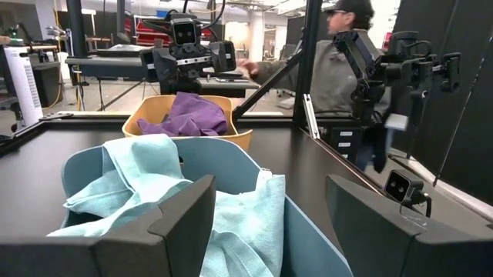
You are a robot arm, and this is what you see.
[request] if the hand moves 9.3 cm straight ahead, does it still fall short of the light blue towel at column 141, row 180
[reply] Yes.
[request] Would the gripper have to move left or right to meet the light blue towel at column 141, row 180?
[reply] left
